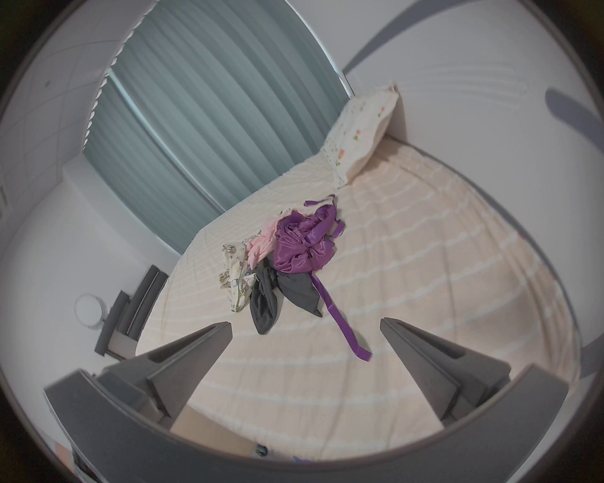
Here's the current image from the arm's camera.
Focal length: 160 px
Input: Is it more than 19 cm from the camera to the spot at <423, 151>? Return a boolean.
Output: True
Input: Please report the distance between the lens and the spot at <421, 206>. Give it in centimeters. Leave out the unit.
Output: 35.7
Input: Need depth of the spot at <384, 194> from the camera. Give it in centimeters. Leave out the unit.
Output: 46.7
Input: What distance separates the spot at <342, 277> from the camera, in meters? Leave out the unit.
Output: 0.364
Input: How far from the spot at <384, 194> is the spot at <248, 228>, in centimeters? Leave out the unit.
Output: 71.3
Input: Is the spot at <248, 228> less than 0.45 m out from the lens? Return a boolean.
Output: False
